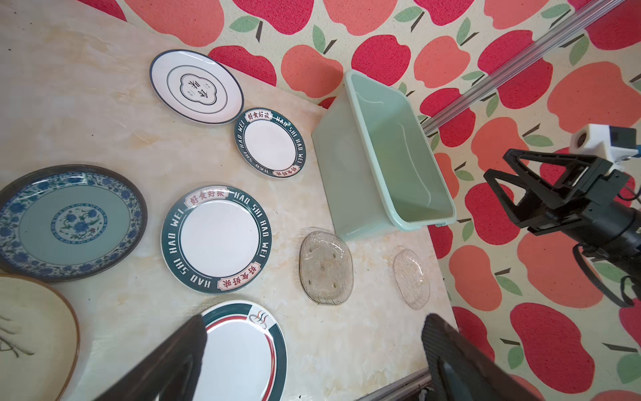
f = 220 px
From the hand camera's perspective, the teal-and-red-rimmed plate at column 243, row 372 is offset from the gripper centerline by 11.9 in down.
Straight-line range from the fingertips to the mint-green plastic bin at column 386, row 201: 13.5 in.
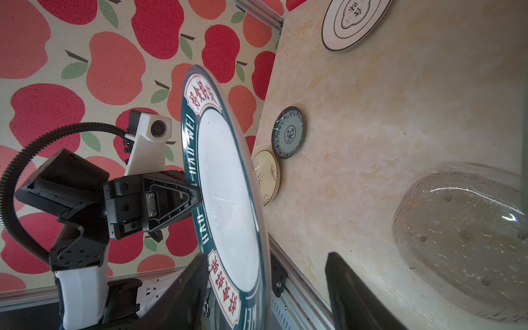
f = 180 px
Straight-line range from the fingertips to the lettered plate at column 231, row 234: 2.2 in.
